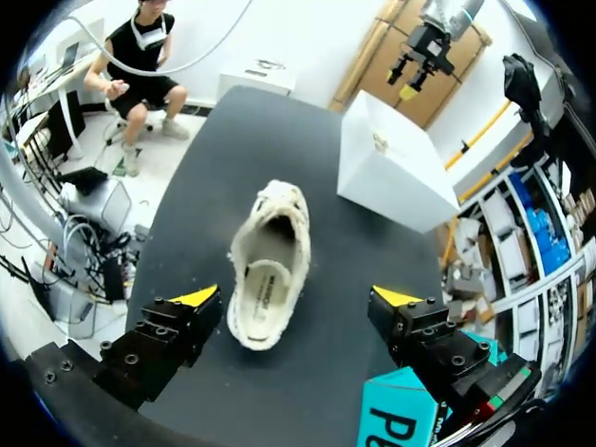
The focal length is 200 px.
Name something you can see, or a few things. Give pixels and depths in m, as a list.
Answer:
- shoe (270, 208): 0.264 m

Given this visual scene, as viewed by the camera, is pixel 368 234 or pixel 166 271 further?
pixel 368 234

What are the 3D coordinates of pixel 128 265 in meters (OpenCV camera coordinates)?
(-0.795, 0.200, 0.681)

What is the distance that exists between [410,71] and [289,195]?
142.7cm

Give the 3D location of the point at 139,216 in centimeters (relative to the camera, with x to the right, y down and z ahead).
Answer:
(-84.0, -3.2, 82.8)

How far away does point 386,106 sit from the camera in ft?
1.82

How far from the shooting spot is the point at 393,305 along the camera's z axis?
2.98 inches

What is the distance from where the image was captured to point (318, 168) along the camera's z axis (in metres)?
0.46

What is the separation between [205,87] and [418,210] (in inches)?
66.79

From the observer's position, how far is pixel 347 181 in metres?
0.41

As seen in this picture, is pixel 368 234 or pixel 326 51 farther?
pixel 326 51

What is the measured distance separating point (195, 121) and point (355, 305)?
172.2 centimetres

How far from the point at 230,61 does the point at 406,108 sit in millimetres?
1371

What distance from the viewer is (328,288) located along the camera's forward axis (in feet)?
1.07

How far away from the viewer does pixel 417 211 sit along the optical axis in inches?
16.70

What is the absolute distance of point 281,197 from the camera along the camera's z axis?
0.29 metres

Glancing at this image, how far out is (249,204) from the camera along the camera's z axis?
35.1 cm

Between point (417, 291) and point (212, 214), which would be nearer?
point (212, 214)
